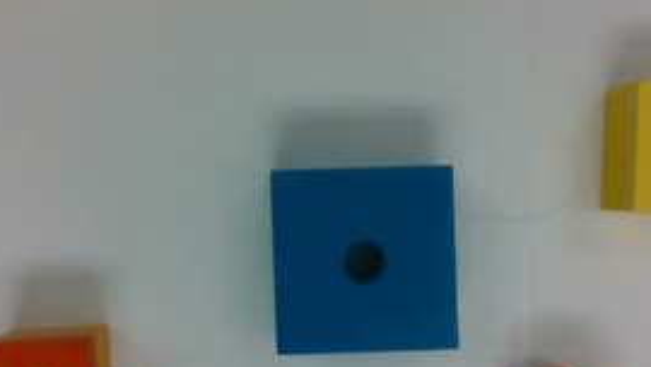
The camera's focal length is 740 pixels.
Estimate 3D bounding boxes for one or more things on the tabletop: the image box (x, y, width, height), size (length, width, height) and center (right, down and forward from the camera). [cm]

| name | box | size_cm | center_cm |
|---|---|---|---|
| blue square block | [272, 167, 186, 188] | [6.9, 6.8, 2.9] | [1.4, 3.0, 29.3] |

